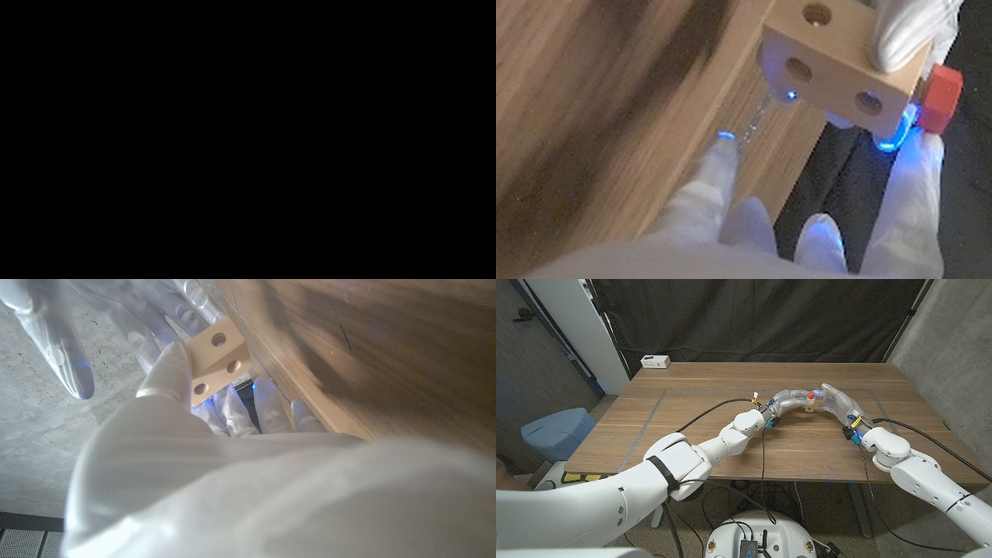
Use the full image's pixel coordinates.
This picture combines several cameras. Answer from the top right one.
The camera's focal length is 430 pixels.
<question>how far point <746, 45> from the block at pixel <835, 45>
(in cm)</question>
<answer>19.2 cm.</answer>
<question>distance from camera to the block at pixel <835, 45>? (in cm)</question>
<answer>15.2 cm.</answer>
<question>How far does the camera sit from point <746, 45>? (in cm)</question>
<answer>33.9 cm.</answer>
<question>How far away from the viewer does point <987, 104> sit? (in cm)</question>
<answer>61.4 cm.</answer>
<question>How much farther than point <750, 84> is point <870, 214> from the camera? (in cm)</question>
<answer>23.1 cm.</answer>
